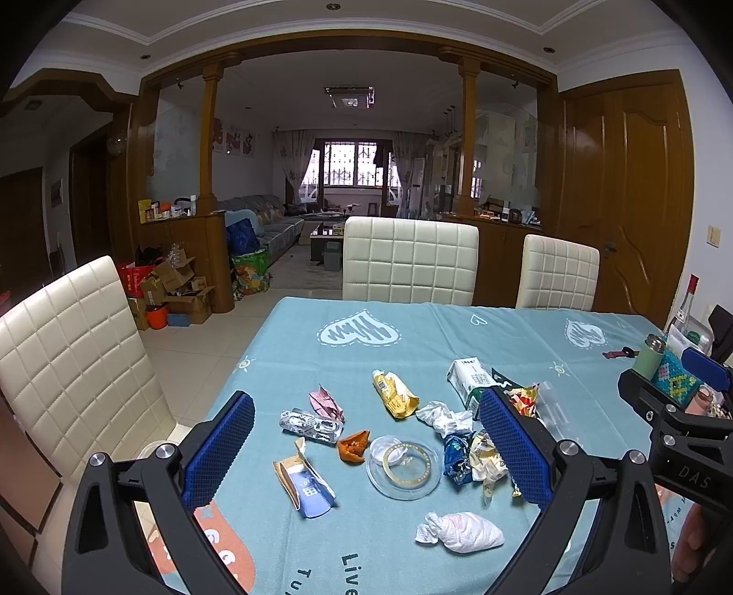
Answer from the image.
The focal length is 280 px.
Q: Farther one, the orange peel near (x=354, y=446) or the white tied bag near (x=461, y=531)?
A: The orange peel is further.
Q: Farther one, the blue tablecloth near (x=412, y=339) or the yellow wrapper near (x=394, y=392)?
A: The blue tablecloth is further.
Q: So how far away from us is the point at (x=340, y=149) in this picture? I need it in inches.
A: Its depth is about 182.5in.
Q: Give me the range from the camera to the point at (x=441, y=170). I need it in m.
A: That's 4.256m.
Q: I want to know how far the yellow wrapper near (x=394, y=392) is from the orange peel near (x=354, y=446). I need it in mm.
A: The distance is about 107mm.
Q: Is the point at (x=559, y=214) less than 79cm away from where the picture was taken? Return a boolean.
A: false
